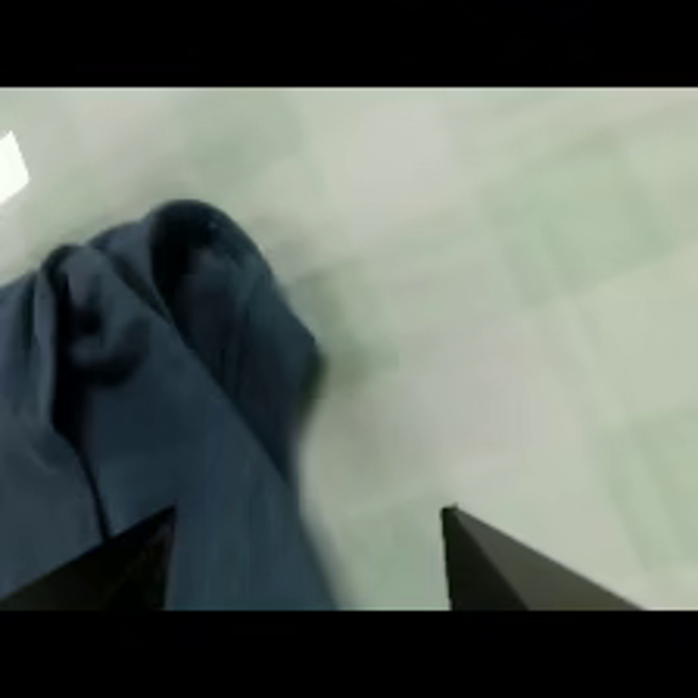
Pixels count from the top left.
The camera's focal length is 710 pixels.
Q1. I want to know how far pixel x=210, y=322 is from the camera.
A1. roughly 24.7 centimetres

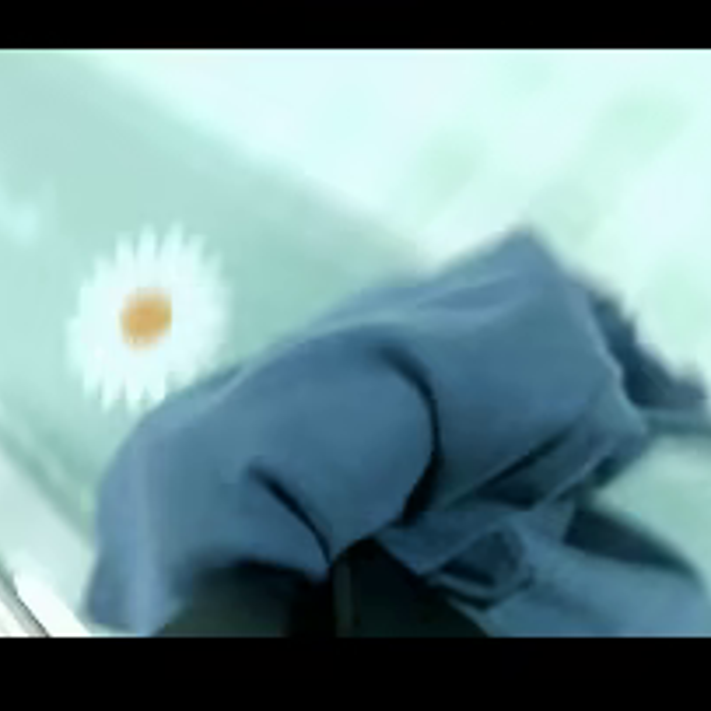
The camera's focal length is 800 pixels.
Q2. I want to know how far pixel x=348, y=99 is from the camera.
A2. roughly 49.9 centimetres

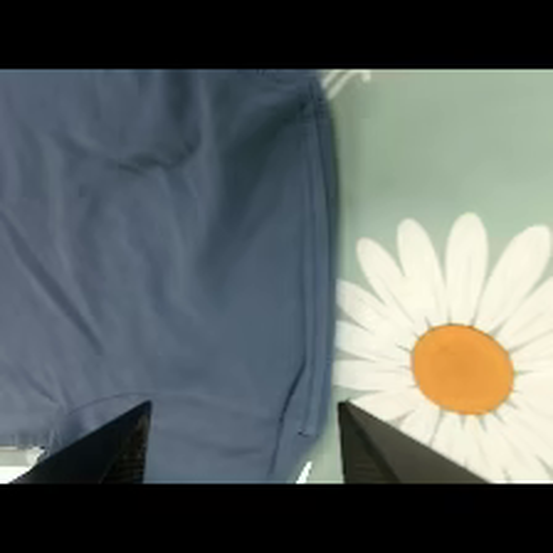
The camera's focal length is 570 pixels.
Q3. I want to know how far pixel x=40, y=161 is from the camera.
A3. roughly 31.7 centimetres

